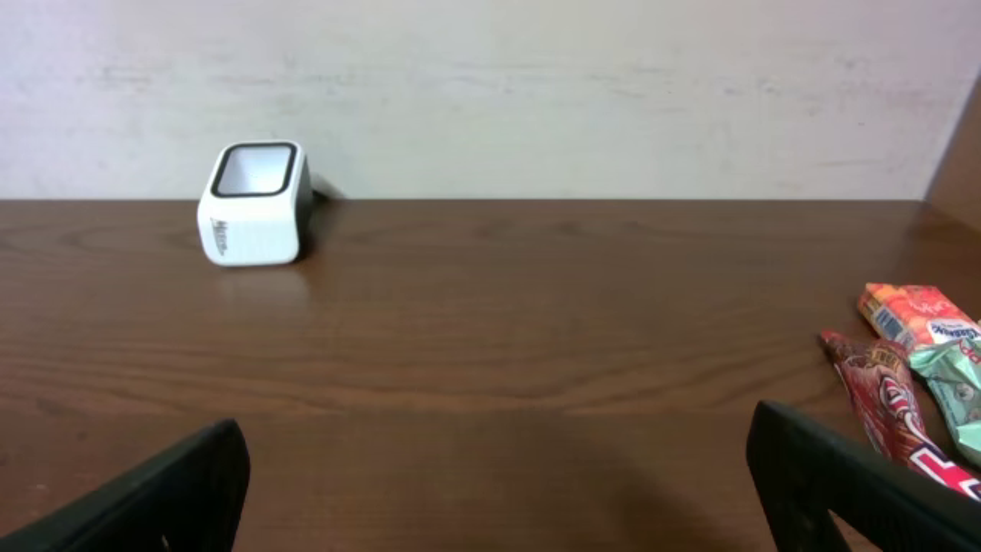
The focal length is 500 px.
From the hand's current position, the white barcode scanner at (256, 200) is to the left.
In this image, the mint-green plastic wipes packet at (944, 362) sits on the gripper's right.
Looking down the gripper's axis, the fingertips are behind the mint-green plastic wipes packet at (944, 362) by twenty-one centimetres.
The camera sees the white barcode scanner at (256, 200) at a depth of forty-six centimetres.
